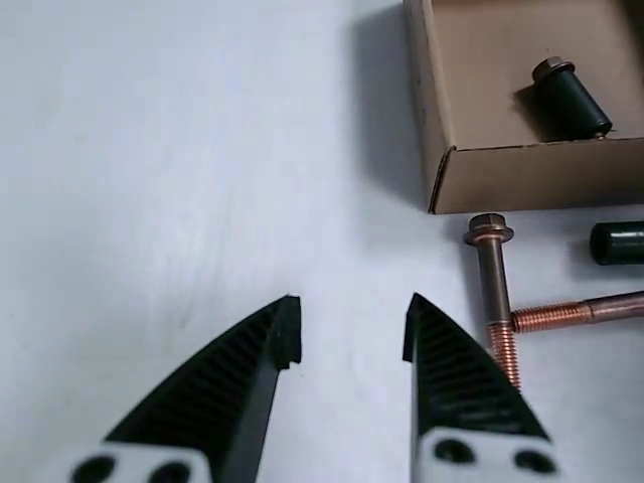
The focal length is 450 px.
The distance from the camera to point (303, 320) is 204 mm.
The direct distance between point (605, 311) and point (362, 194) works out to 117 mm.
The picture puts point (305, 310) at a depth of 206 mm.
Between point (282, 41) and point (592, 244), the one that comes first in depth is point (592, 244).
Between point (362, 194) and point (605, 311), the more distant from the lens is point (362, 194).
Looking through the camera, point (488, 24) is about 279 mm away.
